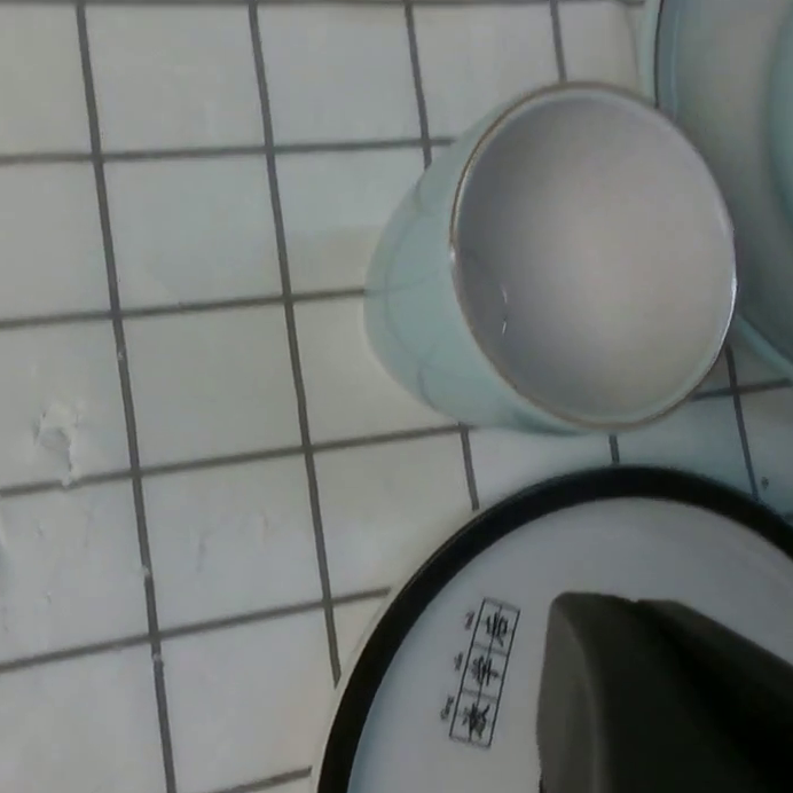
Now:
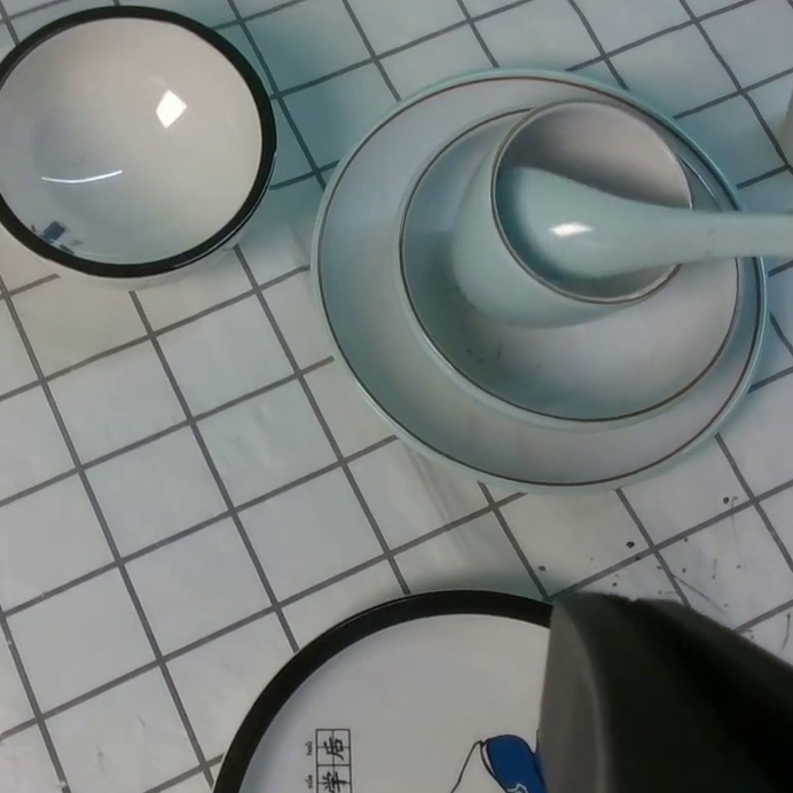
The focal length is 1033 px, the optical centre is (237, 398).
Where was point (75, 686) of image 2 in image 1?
[191, 448]
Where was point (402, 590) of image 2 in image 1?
[614, 459]
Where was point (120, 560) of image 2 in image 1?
[291, 303]
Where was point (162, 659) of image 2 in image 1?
[309, 448]
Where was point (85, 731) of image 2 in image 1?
[190, 511]
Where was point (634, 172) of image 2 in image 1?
out of view
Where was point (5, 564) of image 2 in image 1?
[138, 252]
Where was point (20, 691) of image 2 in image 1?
[119, 429]
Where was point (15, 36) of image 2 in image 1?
out of view
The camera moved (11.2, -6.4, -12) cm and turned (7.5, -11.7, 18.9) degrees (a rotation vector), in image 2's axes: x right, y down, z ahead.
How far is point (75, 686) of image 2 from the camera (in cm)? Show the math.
Match in image 1: (191, 448)
Lens distortion: small
Corrected for the turn = (191, 448) rotated by (-7.5, 11.7, -18.9) degrees = (443, 562)
Parallax in x = 443 - 75 = 368 px
Pixels from centre = 443 - 237 = 206 px
Depth = (focal length · move right - pixels from centre · move ahead) / parallax = (1033 · 11.2 - 206 · (-12)) / 368 = (11569.6 - (-2472)) / 368 = 14041.6 / 368 = 38.2 cm
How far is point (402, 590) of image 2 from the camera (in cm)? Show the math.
Match in image 1: (614, 459)
Lens distortion: small
Corrected for the turn = (614, 459) rotated by (-7.5, 11.7, -18.9) degrees = (900, 430)
Parallax in x = 900 - 402 = 498 px
Pixels from centre = 900 - 237 = 663 px
Depth = (focal length · move right - pixels from centre · move ahead) / parallax = (1033 · 11.2 - 663 · (-12)) / 498 = (11569.6 - (-7956)) / 498 = 19525.6 / 498 = 39.2 cm
